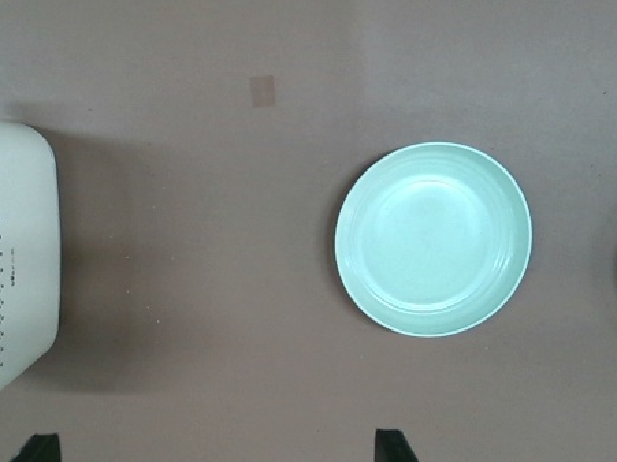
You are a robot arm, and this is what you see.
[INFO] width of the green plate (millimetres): 200
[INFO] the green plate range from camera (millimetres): 548
